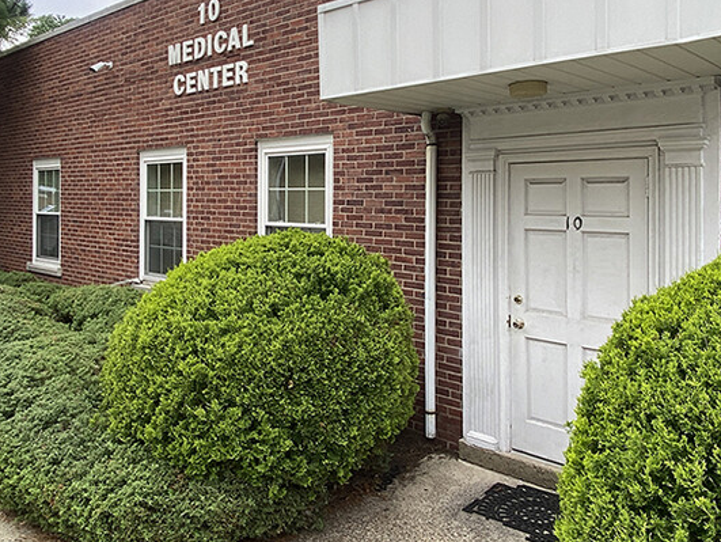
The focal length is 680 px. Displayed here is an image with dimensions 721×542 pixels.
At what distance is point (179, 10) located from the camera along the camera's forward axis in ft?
25.7

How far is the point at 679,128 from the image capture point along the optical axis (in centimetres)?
404

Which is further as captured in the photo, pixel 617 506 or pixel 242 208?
pixel 242 208

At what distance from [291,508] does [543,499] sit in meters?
1.74

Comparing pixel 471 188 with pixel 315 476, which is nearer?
pixel 315 476

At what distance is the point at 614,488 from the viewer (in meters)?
2.13

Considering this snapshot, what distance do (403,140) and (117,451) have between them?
127 inches

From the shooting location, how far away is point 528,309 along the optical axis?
494 cm

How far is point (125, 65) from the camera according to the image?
869 centimetres

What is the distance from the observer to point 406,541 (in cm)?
401

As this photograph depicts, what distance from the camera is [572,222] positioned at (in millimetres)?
4645

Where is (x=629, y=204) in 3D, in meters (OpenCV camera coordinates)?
(1.72, -0.43, 4.39)

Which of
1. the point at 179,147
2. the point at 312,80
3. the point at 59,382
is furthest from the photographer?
the point at 179,147

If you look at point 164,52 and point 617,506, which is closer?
point 617,506

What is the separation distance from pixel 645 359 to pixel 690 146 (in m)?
2.10

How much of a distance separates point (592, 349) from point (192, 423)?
263cm

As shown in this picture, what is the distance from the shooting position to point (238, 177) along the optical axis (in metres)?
7.21

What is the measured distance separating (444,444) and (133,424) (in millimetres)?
2509

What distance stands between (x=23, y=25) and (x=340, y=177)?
9137 mm

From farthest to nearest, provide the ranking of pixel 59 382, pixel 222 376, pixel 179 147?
pixel 179 147, pixel 59 382, pixel 222 376

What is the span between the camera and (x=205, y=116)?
755 cm

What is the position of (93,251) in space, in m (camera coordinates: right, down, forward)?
(-3.77, -0.27, 9.59)

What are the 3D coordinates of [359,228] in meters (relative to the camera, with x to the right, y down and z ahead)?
(-0.01, -0.38, 6.04)
